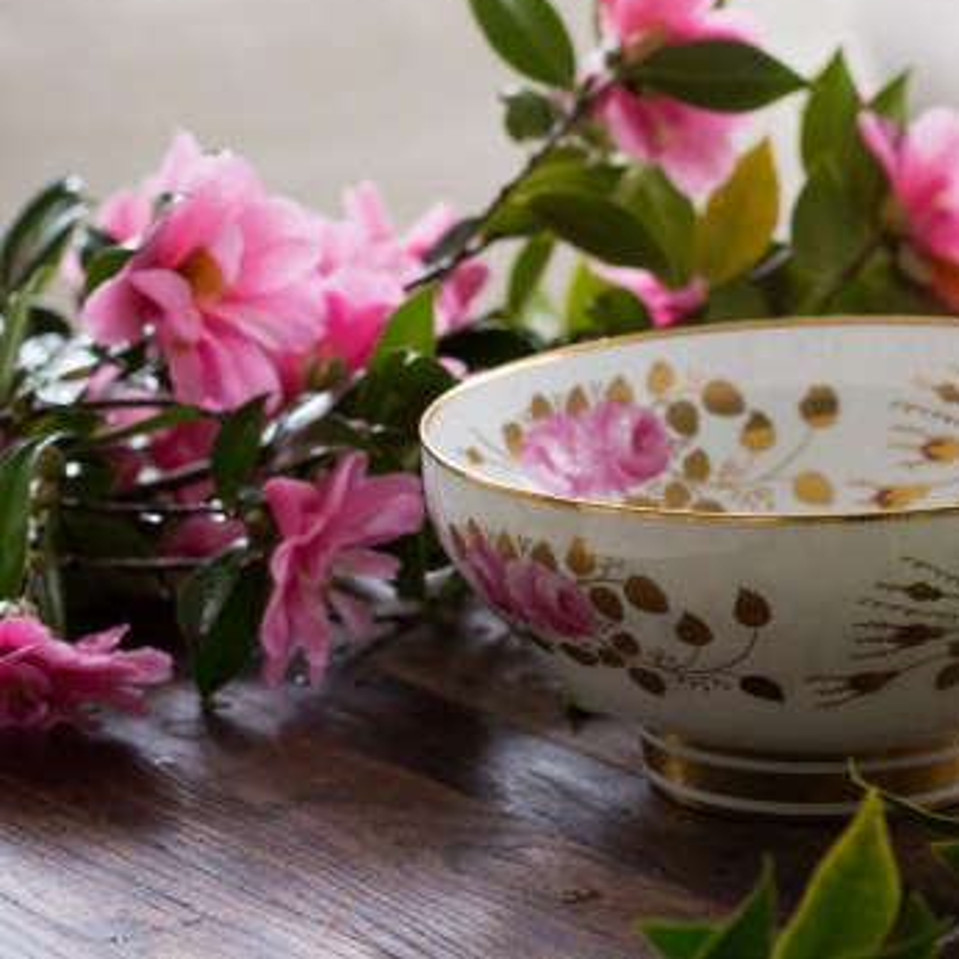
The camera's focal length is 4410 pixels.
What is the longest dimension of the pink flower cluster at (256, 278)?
roughly 8.7 centimetres
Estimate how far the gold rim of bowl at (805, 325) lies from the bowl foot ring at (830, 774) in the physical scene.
roughly 15.1 centimetres
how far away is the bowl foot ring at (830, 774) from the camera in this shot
roughly 92.9 centimetres
